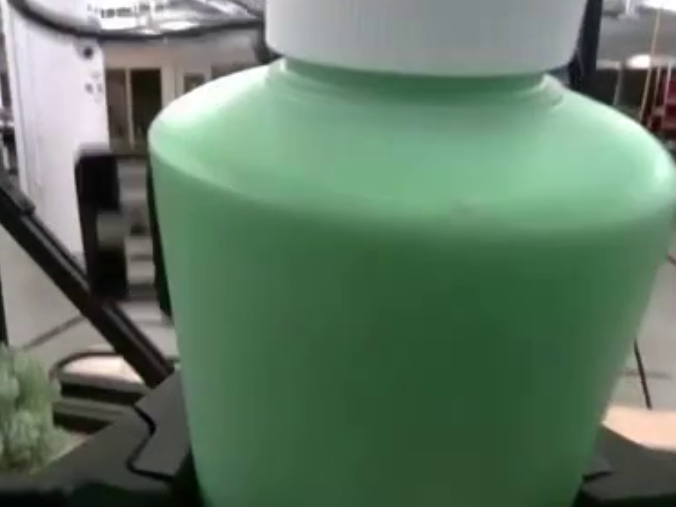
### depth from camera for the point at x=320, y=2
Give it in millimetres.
51 mm

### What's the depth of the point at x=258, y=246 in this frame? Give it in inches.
1.9 in

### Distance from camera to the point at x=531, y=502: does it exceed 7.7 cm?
No

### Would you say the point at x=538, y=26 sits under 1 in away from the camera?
No

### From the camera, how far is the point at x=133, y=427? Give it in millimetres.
66 mm

